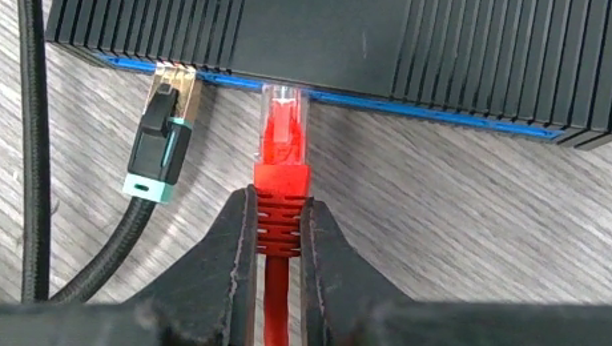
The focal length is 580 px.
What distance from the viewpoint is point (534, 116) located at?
0.13 meters

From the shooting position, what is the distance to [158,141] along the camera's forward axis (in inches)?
5.92

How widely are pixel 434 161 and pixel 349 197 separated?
2.5cm

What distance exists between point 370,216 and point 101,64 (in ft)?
0.29

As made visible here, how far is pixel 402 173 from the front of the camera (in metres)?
0.16

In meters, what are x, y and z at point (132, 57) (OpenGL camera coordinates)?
(-0.045, 0.030, -0.147)

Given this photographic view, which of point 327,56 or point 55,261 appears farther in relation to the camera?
point 55,261

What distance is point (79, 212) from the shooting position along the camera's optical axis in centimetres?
17.2

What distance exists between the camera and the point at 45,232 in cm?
16.3

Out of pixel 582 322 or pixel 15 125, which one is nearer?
pixel 582 322

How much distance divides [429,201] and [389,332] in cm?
12.2

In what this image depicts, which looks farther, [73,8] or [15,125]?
[15,125]

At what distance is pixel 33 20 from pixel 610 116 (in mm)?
152

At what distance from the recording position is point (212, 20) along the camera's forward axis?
0.13 meters

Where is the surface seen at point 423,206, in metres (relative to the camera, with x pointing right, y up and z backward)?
(0.032, -0.009, -0.156)

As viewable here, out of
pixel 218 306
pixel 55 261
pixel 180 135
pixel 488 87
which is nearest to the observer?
pixel 218 306

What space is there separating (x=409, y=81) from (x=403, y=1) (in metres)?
0.02

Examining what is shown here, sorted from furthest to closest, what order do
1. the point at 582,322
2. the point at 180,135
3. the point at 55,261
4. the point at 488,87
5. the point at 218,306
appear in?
the point at 55,261, the point at 180,135, the point at 488,87, the point at 218,306, the point at 582,322

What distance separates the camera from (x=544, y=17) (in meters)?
0.13

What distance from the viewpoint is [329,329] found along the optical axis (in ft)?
0.22

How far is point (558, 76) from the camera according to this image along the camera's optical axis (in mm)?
125

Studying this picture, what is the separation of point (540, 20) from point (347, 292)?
0.08m

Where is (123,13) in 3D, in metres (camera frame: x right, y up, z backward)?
(-0.046, 0.040, -0.142)
